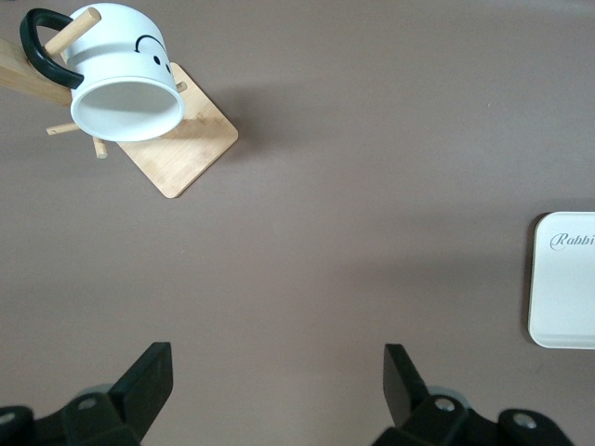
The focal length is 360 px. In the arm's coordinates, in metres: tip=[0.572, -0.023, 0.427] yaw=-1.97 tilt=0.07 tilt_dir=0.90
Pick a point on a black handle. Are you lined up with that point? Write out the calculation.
Black handle: pixel (38, 18)
Spot straight below the gripper: (311, 246)
Offset right in the image ~ -0.204 m
Offset up in the image ~ 0.223 m
Image right, in the arm's axes = (cos(yaw), sin(yaw)) = (cos(-1.97), sin(-1.97)) = (-0.389, -0.921)
Image up, in the arm's axes = (-sin(yaw), cos(yaw)) = (0.921, -0.389)
Move = offset right * image right + offset up * image up = -0.204 * (-0.389, -0.921) + 0.223 * (0.921, -0.389) = (0.285, 0.101) m
Target = tip + move = (0.572, -0.023) + (0.285, 0.101) = (0.857, 0.078) m
Length of the move = sqrt(0.285**2 + 0.101**2) = 0.302 m
Lined up (within 0.02 m)? 0.302 >= 0.02, so no
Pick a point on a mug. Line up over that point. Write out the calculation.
Mug: pixel (126, 99)
Spot straight below the gripper: (311, 246)
Offset right in the image ~ -0.167 m
Offset up in the image ~ 0.174 m
Image right, in the arm's axes = (cos(yaw), sin(yaw)) = (cos(-1.97), sin(-1.97)) = (-0.389, -0.921)
Image up, in the arm's axes = (-sin(yaw), cos(yaw)) = (0.921, -0.389)
Move = offset right * image right + offset up * image up = -0.167 * (-0.389, -0.921) + 0.174 * (0.921, -0.389) = (0.225, 0.086) m
Target = tip + move = (0.572, -0.023) + (0.225, 0.086) = (0.797, 0.063) m
Length of the move = sqrt(0.225**2 + 0.086**2) = 0.241 m
Lined up before the move (within 0.02 m)? 0.241 >= 0.02, so no
